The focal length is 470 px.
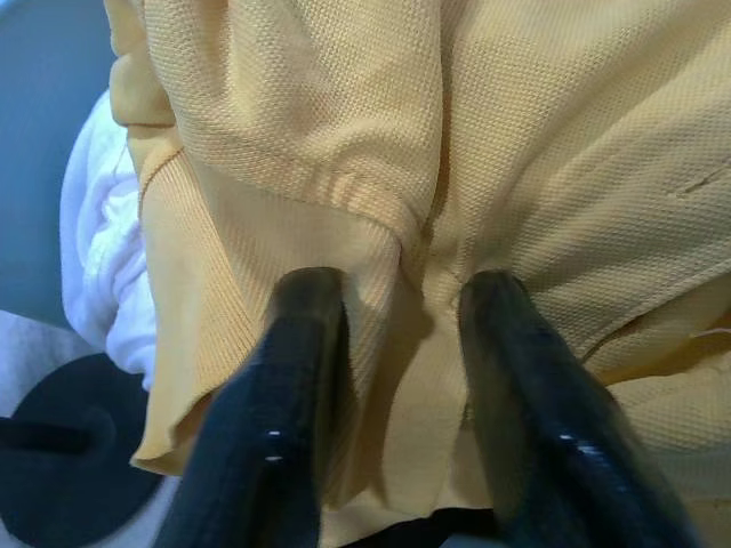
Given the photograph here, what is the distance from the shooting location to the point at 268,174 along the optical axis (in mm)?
92

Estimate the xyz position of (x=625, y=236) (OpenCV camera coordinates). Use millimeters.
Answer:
(48, -7, 87)

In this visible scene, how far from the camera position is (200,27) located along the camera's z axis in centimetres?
8.3

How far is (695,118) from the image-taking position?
8.0 cm

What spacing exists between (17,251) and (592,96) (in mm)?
287

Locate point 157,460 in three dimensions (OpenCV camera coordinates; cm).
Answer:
(-5.5, 4.8, 11.9)

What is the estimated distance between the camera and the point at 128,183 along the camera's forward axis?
0.631 feet

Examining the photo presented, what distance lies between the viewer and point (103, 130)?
215 mm

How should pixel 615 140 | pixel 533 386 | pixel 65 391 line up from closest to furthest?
1. pixel 533 386
2. pixel 615 140
3. pixel 65 391

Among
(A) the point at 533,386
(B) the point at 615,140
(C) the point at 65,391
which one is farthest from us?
(C) the point at 65,391

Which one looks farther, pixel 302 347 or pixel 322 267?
pixel 322 267

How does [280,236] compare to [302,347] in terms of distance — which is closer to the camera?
[302,347]

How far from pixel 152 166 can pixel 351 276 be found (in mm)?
97

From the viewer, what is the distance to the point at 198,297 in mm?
120

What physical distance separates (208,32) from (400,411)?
0.085 meters

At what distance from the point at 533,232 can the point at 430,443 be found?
5.2 cm

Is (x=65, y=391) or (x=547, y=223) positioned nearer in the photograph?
(x=547, y=223)

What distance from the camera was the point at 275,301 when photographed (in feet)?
0.276

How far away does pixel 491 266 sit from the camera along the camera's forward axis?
0.102 meters

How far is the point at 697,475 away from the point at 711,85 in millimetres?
72

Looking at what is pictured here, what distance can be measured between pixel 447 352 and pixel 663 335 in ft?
0.145

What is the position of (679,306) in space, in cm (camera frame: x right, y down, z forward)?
(6.2, 0.6, 9.2)

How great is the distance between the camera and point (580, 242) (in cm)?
9.1
